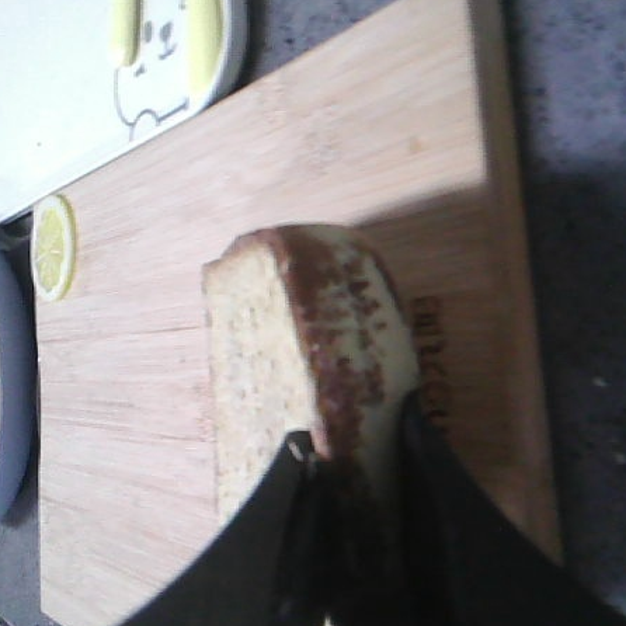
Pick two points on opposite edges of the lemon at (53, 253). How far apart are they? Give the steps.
Real size ≈ 5.6 cm
Edges: (53, 195), (53, 299)
Size in the image = 299 - 195 = 104 px
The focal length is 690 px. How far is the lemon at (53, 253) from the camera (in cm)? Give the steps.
Distance = focal length × real size / size in the image = 690 × 5.6 / 104 = 37.2 cm
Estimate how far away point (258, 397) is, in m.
0.135
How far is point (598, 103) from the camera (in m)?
0.169
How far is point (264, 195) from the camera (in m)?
0.242
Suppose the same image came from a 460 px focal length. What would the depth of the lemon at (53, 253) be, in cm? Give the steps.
Distance = focal length × real size / size in the image = 460 × 5.6 / 104 = 24.8 cm
